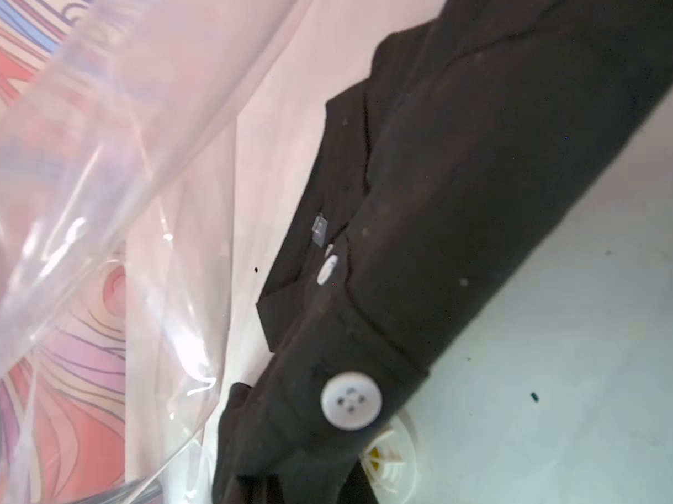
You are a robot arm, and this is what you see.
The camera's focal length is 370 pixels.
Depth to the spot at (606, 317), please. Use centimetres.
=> About 17.9 centimetres.
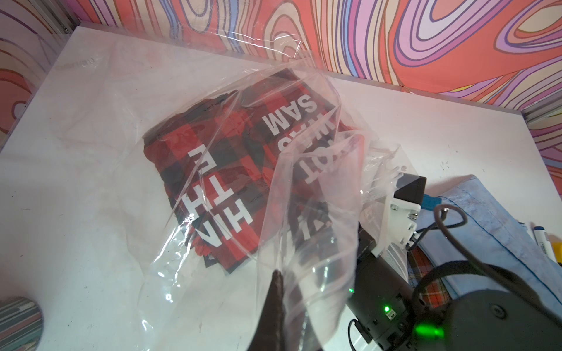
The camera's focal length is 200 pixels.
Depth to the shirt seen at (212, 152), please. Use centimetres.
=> About 30.1 centimetres.
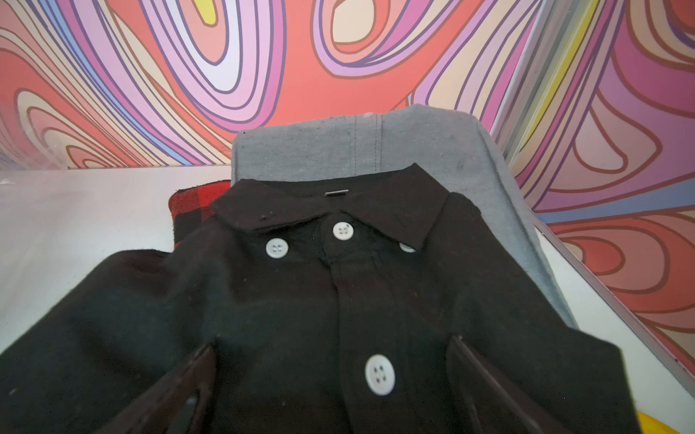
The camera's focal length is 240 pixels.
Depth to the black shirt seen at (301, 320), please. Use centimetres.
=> About 10.4 centimetres.
